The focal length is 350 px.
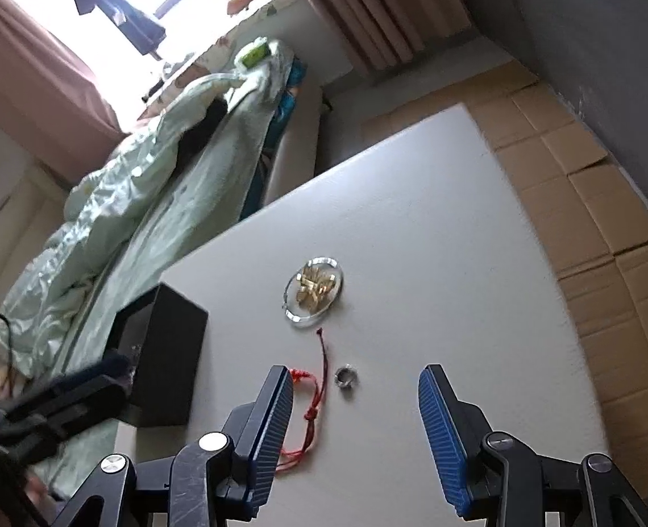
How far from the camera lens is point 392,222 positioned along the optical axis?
0.764 ft

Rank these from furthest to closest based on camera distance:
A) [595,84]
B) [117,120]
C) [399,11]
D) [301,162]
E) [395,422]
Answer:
[117,120] → [399,11] → [301,162] → [595,84] → [395,422]

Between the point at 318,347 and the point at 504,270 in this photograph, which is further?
the point at 318,347

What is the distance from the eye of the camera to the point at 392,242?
0.223m

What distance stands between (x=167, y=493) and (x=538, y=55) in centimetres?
115.9

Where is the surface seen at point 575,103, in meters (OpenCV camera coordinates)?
(0.635, -0.432, 0.665)

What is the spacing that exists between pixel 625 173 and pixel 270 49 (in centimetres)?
122.9

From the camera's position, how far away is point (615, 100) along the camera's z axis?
44.9cm

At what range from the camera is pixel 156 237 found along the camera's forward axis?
596 mm

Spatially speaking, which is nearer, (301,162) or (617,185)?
(617,185)

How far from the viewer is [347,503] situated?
0.459ft

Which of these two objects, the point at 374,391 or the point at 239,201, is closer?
the point at 374,391

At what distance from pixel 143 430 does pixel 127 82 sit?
2512 mm

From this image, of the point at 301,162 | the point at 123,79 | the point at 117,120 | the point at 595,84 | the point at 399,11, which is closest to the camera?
the point at 595,84

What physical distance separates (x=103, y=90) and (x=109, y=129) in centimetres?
24.5

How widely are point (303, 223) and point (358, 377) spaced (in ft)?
0.517

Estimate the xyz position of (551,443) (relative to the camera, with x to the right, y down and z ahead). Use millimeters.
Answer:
(87, 69, 101)

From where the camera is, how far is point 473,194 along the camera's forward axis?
0.199m

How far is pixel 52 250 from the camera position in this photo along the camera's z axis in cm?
119.6

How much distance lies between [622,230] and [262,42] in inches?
50.03

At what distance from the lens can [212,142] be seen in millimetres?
749

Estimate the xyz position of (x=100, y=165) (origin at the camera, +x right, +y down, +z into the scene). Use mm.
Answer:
(-1411, -636, 1825)

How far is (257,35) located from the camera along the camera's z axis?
139.2 centimetres
